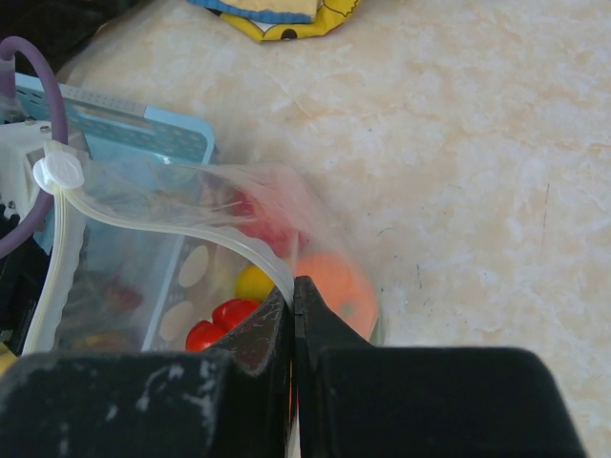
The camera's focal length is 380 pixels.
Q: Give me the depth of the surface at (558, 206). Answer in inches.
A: Maybe 14.8 inches.
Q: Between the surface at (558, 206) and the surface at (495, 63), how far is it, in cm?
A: About 16.7 centimeters.
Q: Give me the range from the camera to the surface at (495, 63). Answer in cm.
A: About 40.3 centimeters.
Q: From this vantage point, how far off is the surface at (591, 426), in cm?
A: It's roughly 34.3 centimeters from the lens.
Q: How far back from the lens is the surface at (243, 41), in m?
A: The depth is 0.410 meters.
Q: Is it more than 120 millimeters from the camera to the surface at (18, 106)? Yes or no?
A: yes
